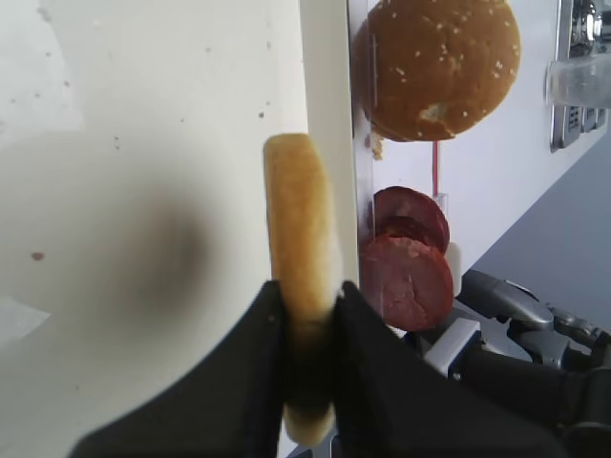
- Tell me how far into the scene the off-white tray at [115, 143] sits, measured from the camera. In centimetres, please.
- about 17.1 centimetres
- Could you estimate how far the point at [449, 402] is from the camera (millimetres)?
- about 65 millimetres
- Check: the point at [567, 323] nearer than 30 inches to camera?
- no
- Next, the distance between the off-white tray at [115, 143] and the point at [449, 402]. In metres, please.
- about 0.147 metres
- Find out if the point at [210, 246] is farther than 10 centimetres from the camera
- yes
